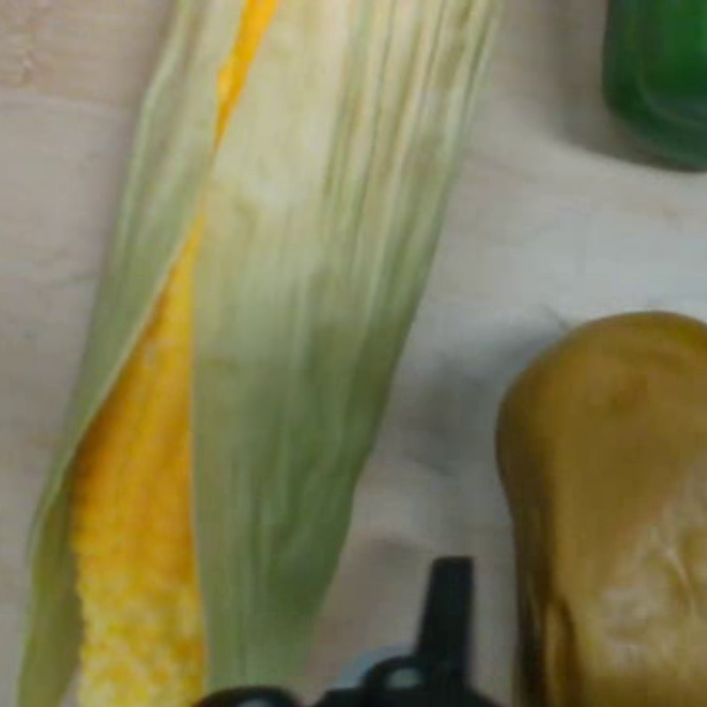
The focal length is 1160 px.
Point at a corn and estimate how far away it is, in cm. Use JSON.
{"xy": [304, 123], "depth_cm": 17.6}
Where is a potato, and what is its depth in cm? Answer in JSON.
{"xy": [681, 485], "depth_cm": 18.4}
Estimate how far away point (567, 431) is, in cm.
18.8
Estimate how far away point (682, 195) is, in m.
0.24
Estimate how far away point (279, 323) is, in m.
0.17
